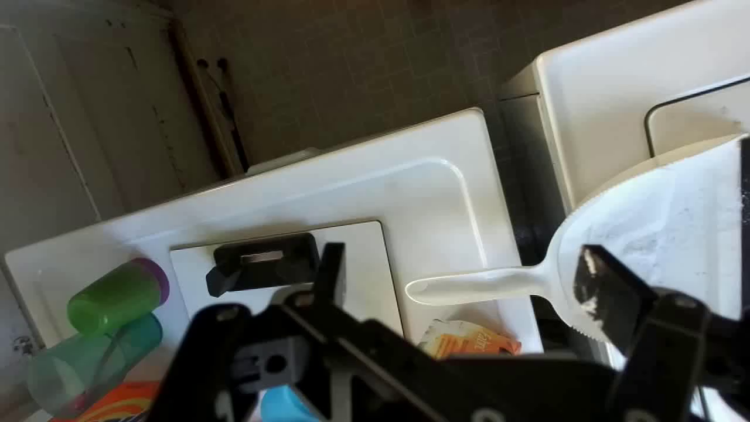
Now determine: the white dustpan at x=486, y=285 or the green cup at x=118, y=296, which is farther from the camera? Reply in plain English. Of the two, the white dustpan at x=486, y=285 and the green cup at x=118, y=296, the farther is the green cup.
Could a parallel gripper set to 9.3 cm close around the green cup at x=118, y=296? yes
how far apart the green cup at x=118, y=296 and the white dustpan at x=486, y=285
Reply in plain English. The real-world distance between the green cup at x=118, y=296 and the white dustpan at x=486, y=285 is approximately 45.5 cm.
